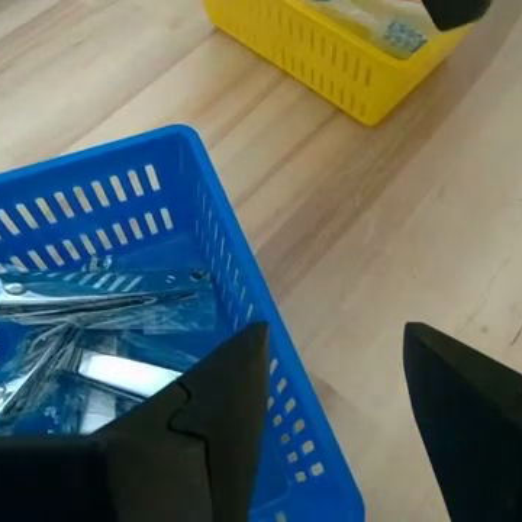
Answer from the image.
sideways move to the blue basket @ (x=47, y=290):
10.5 centimetres to the left.
the blue basket @ (x=47, y=290) depth estimate:
17.7 centimetres.
